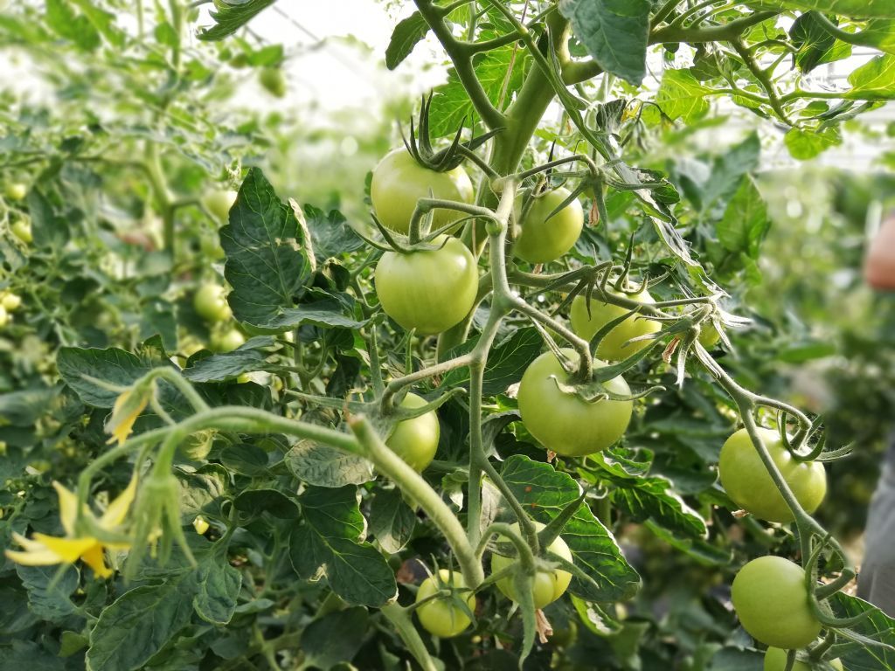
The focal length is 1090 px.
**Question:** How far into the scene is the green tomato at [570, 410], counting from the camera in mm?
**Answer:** 488 millimeters

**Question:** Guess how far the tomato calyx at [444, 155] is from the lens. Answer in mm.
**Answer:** 512 millimeters

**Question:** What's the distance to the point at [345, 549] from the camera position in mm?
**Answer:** 523 millimeters

